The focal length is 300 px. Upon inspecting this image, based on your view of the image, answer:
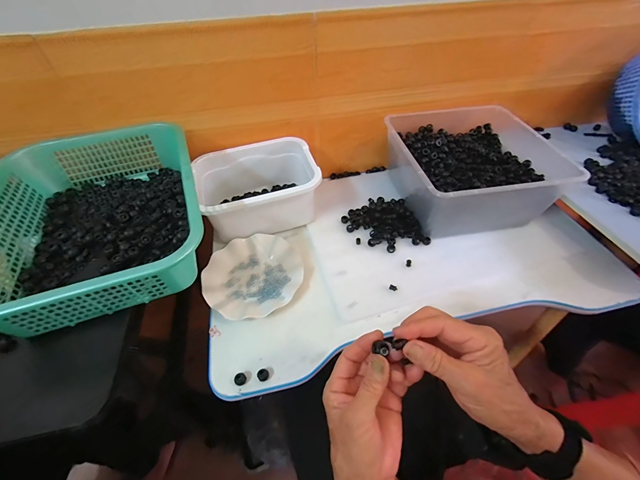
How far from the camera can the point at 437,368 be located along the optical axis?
263mm

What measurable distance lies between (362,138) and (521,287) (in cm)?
47.8

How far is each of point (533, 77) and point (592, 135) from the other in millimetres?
240

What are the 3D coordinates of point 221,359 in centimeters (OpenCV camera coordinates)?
(-15.5, 18.9, 46.6)

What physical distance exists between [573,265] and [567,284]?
5.5cm

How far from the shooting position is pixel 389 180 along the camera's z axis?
755 millimetres

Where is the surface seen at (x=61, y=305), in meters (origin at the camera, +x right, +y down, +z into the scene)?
(-0.311, 0.079, 0.355)

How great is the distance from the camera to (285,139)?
25.66 inches

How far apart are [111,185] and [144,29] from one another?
0.286 metres

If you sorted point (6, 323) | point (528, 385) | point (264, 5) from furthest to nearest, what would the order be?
1. point (528, 385)
2. point (264, 5)
3. point (6, 323)

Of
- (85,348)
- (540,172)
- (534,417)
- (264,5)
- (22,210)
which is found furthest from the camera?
(540,172)

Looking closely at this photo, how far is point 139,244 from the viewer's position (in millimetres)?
458

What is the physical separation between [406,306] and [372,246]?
0.137 metres

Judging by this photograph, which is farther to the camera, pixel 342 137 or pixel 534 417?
pixel 342 137

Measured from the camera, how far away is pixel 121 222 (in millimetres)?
486

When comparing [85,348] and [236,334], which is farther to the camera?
[236,334]

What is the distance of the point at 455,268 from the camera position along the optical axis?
0.574 meters

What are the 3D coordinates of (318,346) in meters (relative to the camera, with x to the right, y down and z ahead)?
(-0.002, 0.175, 0.486)

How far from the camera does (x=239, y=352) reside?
47.6cm

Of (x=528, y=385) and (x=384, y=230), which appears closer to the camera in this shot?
(x=384, y=230)

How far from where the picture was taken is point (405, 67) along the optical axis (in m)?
0.712

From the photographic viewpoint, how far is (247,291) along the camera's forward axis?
0.546 m

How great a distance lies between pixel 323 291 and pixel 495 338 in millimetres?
314
